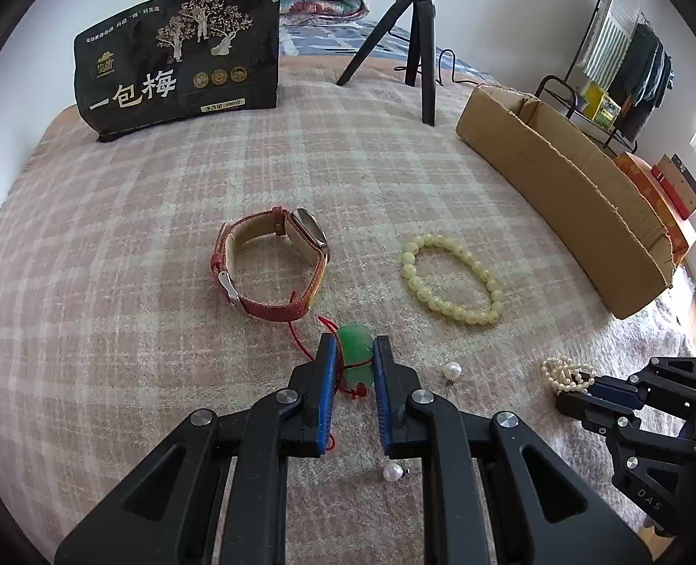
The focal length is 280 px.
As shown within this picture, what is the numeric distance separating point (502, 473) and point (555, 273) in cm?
17.7

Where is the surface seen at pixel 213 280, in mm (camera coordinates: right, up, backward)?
(-71, 1, -135)

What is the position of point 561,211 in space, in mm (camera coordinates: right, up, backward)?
(179, 58, -177)

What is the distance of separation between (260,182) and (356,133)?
4.12 inches

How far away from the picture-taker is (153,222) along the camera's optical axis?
0.15 meters

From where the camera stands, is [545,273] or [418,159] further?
[418,159]

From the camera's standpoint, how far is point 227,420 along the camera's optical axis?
2.93 inches

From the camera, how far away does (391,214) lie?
175mm

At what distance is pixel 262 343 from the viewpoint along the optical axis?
0.405 feet

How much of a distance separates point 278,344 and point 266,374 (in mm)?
15

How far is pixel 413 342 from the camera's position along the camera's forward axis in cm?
13.3

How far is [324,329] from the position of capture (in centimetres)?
13.1

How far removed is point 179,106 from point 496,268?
318mm

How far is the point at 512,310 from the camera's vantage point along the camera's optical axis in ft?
0.49

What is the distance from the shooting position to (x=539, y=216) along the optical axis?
20.1 cm

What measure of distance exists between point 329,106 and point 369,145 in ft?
0.28

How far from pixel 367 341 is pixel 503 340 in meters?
0.08

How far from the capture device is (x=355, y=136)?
21.9 centimetres

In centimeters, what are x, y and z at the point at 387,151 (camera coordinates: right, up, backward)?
(3.3, 10.9, -21.3)

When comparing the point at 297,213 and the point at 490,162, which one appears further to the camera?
the point at 490,162

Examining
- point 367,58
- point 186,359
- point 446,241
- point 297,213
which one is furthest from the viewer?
point 367,58

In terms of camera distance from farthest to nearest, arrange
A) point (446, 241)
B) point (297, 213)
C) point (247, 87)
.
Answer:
1. point (247, 87)
2. point (446, 241)
3. point (297, 213)

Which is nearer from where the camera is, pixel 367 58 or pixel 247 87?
pixel 247 87
